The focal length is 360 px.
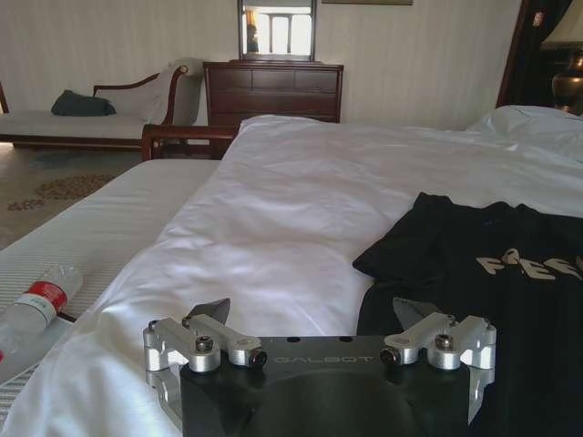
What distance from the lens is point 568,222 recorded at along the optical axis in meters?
0.625

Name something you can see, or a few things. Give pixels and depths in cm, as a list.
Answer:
- lettering (533, 264): 50.5 cm

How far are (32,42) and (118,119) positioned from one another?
1.180 meters

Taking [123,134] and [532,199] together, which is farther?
[123,134]

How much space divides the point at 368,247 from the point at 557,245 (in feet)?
1.024

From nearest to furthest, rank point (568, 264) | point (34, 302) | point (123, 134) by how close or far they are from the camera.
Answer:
point (568, 264) → point (34, 302) → point (123, 134)

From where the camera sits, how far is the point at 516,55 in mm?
3114

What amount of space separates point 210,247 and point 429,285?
0.960ft

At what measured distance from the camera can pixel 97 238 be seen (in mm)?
903

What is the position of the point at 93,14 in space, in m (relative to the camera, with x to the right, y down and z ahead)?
(-1.773, -1.873, 3.153)

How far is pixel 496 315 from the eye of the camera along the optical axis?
39.3 cm

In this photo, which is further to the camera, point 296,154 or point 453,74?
point 453,74

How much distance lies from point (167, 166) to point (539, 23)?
3309 mm

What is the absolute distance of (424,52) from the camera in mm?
3241

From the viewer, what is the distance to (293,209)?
633 mm

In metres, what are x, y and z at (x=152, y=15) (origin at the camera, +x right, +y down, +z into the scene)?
(-1.246, -1.862, 3.150)

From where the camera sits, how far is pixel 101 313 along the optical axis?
388 millimetres

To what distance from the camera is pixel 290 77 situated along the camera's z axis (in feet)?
9.601
